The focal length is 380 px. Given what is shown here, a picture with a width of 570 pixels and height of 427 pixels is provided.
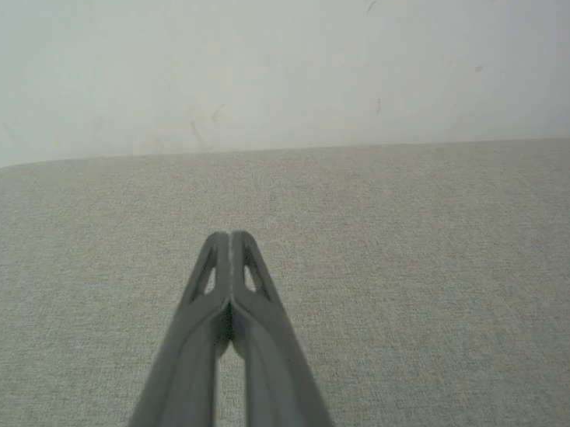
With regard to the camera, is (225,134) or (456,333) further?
(225,134)

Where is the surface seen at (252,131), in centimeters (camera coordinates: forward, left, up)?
(57.5, 5.0, 12.4)

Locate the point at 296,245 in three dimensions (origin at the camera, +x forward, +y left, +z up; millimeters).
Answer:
(275, -7, -23)

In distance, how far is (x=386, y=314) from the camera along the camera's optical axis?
0.227 metres

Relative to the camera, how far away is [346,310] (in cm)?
22.8

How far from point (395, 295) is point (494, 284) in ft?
0.203

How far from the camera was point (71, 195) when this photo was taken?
1.136 feet

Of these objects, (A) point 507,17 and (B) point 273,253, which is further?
(A) point 507,17

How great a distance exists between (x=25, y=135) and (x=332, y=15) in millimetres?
491

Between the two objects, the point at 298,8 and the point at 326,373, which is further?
the point at 298,8

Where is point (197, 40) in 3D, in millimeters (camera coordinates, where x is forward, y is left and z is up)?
(481, 115, 228)

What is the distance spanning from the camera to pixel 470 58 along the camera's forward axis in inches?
20.55

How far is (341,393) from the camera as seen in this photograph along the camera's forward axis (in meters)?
0.191

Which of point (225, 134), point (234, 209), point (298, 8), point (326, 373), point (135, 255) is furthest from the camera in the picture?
point (225, 134)

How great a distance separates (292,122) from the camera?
0.568 metres

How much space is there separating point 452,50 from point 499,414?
46.3 centimetres

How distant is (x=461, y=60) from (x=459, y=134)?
11.4cm

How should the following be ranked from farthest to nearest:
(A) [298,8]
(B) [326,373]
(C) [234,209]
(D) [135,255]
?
(A) [298,8] > (C) [234,209] > (D) [135,255] > (B) [326,373]

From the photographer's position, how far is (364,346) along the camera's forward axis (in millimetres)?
210

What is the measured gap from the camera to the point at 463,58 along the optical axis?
20.52 inches

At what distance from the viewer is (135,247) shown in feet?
0.901

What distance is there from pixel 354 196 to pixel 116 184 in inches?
8.94

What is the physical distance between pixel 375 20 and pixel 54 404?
505 millimetres
